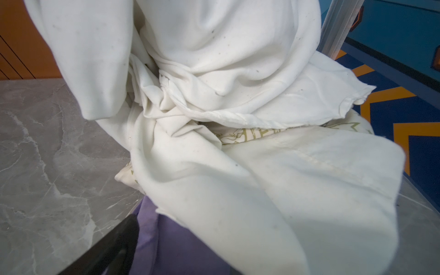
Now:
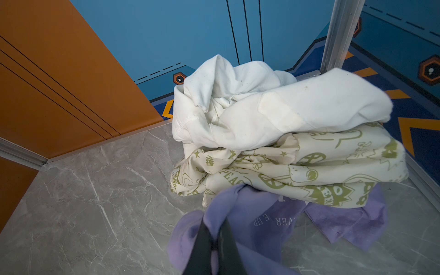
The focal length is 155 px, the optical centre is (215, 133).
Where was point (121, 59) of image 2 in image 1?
out of view
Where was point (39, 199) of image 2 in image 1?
out of view
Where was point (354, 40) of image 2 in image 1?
[351, 35]
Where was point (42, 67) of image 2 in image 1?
out of view
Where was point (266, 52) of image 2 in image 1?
hidden
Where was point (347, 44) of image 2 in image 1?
[340, 41]
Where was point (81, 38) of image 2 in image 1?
out of view
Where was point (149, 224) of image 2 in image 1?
out of view
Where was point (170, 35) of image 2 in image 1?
out of view
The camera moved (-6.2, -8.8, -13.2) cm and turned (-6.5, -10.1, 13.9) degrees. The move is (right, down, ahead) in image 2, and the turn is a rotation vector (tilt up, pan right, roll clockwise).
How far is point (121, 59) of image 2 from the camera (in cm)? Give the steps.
Same point in image 1: out of view, so can't triangulate
Depth ≈ 42.6 cm
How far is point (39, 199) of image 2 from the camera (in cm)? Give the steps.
Same point in image 1: out of view, so can't triangulate
Depth ≈ 54.4 cm
